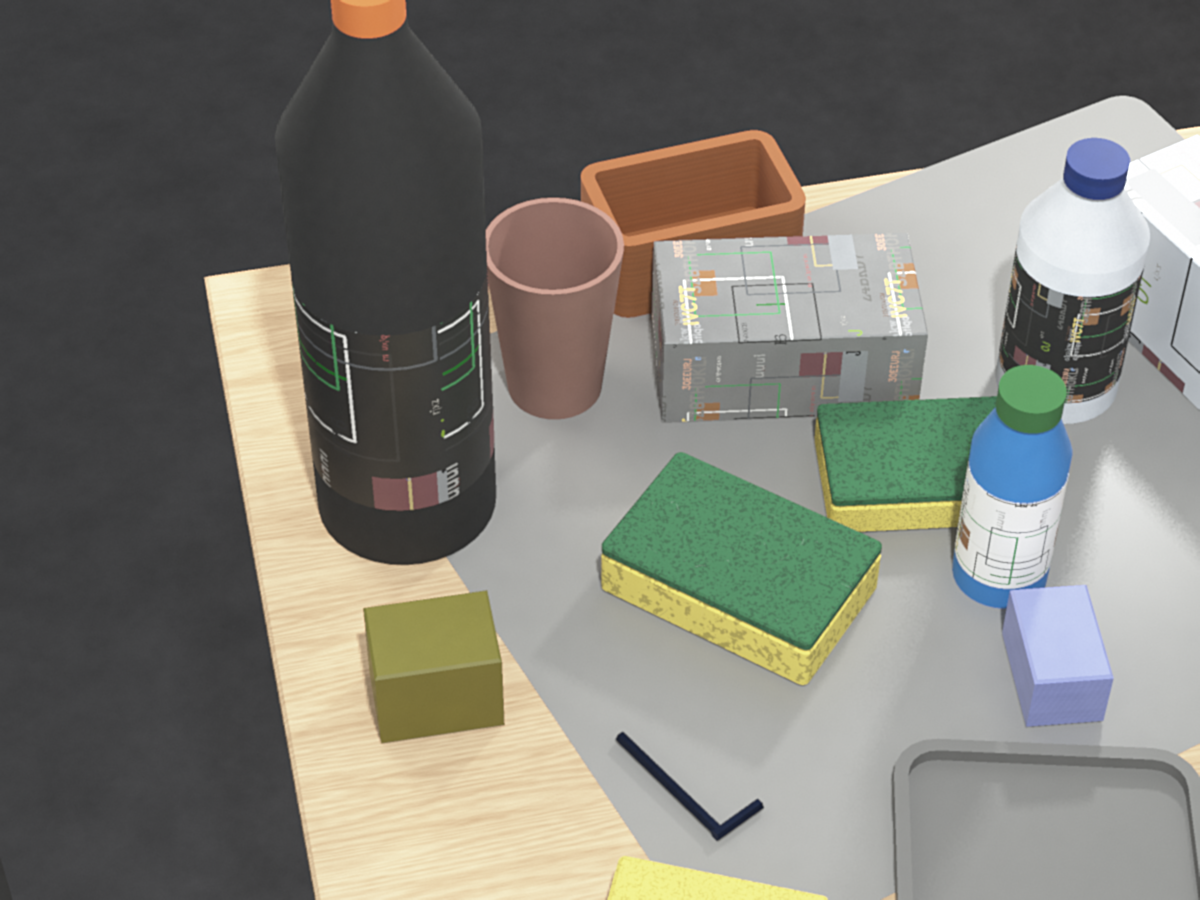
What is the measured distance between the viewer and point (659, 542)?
3.954 feet

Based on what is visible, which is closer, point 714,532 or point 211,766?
point 714,532

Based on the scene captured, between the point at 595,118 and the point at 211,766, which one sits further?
the point at 595,118

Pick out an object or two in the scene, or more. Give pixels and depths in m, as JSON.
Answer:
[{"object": "sponge", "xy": [741, 567], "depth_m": 1.195}, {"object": "hex key", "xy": [685, 797], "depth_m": 1.140}]

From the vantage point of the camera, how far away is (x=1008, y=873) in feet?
3.660

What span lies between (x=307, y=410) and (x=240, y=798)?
97.9cm

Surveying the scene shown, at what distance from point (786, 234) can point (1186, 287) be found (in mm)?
208

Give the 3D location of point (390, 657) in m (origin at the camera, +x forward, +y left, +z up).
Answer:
(1.138, 0.093, -0.092)

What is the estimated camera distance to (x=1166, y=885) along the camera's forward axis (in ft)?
3.647

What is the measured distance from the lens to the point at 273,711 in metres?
2.181

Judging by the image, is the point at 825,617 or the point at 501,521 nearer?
the point at 825,617

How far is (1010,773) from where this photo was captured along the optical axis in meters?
1.152

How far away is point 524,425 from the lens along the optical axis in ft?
4.268

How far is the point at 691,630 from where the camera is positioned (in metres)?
1.207

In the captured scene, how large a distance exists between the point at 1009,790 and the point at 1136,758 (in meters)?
0.059

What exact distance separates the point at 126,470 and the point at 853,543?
1.289 m

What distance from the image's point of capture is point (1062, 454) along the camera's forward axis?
1158 millimetres

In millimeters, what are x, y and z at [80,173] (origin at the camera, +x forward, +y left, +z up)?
(2650, 534, 284)
